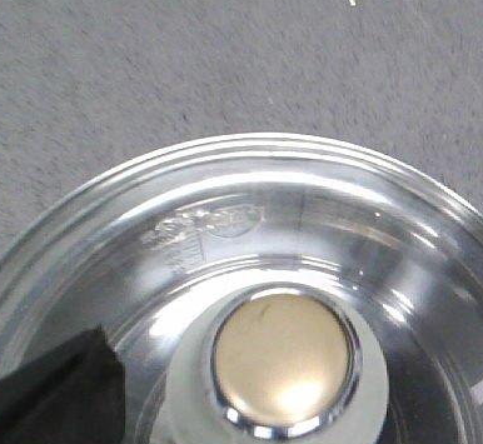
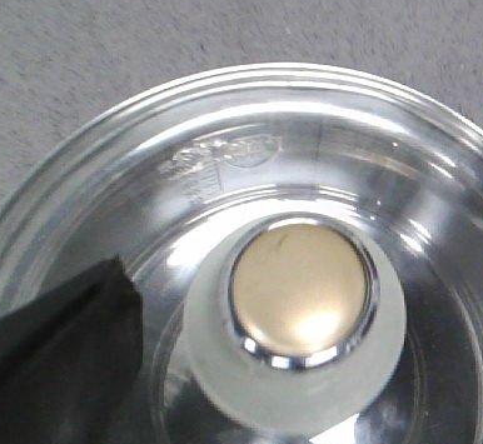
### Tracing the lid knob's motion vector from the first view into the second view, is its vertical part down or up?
up

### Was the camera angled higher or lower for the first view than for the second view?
higher

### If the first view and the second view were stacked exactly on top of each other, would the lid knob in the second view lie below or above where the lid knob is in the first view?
above

